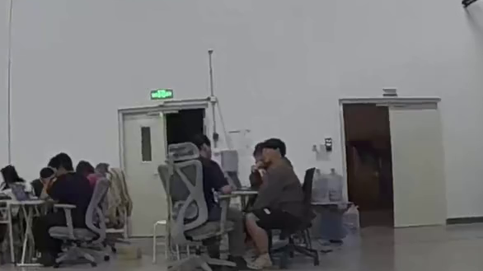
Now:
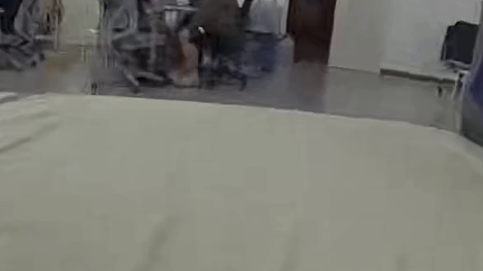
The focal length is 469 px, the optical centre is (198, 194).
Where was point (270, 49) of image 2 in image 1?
[336, 221]
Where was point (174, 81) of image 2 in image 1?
[247, 265]
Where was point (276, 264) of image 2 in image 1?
out of view
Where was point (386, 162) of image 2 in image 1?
out of view
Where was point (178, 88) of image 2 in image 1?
out of view
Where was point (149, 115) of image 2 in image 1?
out of view
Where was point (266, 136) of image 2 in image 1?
out of view
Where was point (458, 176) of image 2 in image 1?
out of view
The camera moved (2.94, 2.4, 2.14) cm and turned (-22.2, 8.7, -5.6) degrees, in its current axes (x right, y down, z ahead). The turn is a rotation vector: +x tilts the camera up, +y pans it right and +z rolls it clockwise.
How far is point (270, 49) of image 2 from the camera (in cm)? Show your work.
Match in image 1: (336, 221)
Lens distortion: too large to triangulate
Depth by eye ≈ 598.3 cm
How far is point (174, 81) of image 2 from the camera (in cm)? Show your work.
Match in image 1: (247, 265)
Lens distortion: small
With the camera's turn undone = (247, 265) rotated by (22.2, -8.7, 5.6) degrees = (177, 82)
Disparity in x = 177 - 174 = 3 px, too small to triangulate
Depth by eye ≈ 436.1 cm
